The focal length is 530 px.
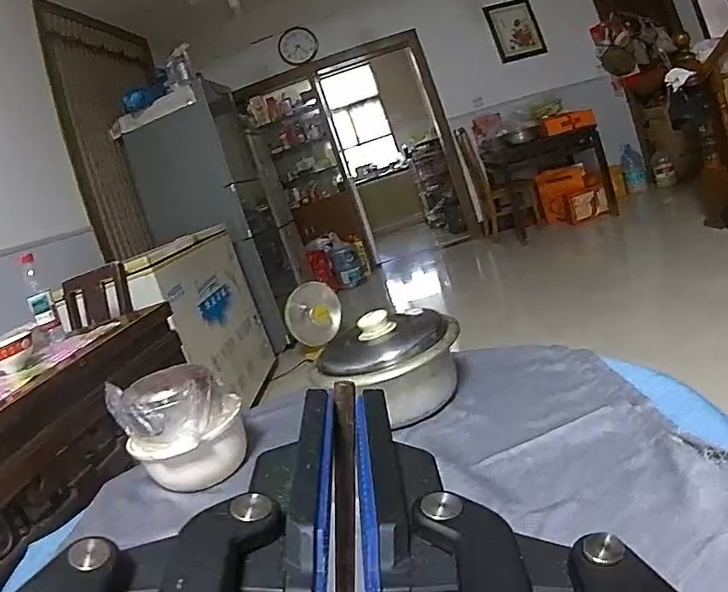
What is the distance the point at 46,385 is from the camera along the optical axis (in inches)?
28.20

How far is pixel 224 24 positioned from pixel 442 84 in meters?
2.153

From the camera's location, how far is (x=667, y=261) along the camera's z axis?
8.318 ft

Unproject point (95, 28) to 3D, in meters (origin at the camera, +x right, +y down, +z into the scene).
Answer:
(-1.883, -1.867, 2.983)

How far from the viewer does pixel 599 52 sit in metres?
4.270

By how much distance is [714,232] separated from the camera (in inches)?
104.54

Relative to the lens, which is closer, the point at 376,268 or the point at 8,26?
the point at 8,26

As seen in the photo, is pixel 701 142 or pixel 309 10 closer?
pixel 701 142

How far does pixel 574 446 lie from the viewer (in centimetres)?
51.6

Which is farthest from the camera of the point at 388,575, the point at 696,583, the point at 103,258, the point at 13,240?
the point at 103,258

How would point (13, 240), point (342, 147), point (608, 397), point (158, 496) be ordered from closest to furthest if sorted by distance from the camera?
point (608, 397), point (158, 496), point (13, 240), point (342, 147)

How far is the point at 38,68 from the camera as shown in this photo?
7.468 feet

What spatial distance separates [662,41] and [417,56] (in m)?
2.579

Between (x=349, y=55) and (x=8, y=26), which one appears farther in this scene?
(x=349, y=55)

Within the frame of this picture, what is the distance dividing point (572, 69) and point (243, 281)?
3.659m

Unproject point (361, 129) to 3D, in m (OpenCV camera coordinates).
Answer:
(-0.012, -1.612, 4.912)

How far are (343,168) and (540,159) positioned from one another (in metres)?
1.850

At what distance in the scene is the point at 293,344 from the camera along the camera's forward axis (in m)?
3.224

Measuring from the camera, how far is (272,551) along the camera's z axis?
0.076 meters

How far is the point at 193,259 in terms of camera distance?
2308mm

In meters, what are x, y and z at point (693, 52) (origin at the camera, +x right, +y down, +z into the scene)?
(2.028, -1.431, 2.466)

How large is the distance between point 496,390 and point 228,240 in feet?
7.797

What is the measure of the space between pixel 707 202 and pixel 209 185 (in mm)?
3187
